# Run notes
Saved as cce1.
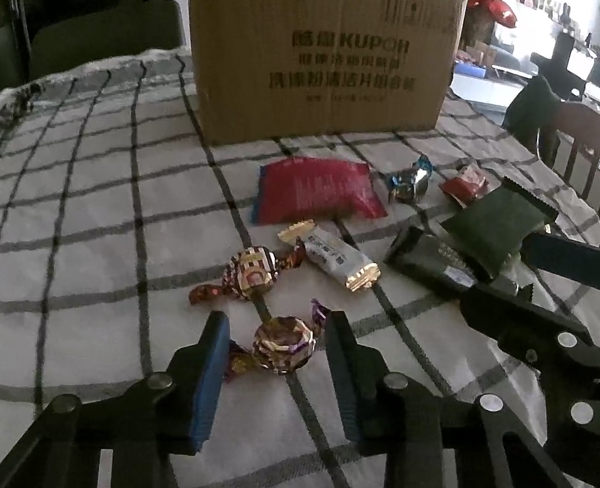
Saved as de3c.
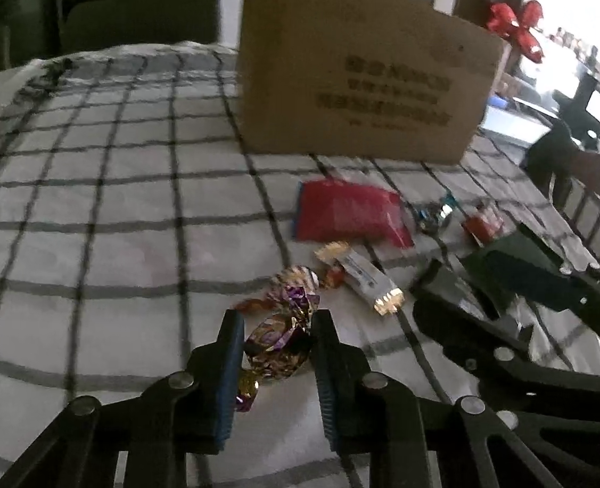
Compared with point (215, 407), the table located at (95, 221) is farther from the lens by 4.5 inches.
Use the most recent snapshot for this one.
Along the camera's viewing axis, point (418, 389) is 5.8 inches out.
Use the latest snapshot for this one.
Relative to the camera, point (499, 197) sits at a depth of 11.7 inches.
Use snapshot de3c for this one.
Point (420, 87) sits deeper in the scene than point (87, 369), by 4.6 inches.
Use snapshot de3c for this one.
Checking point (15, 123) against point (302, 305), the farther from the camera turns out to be point (15, 123).
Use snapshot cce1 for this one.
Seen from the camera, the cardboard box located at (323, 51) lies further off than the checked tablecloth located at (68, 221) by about 1.3 inches.
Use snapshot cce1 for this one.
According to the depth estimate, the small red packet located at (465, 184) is 8.4 inches from the camera.
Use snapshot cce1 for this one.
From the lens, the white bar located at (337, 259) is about 6.5 inches away.
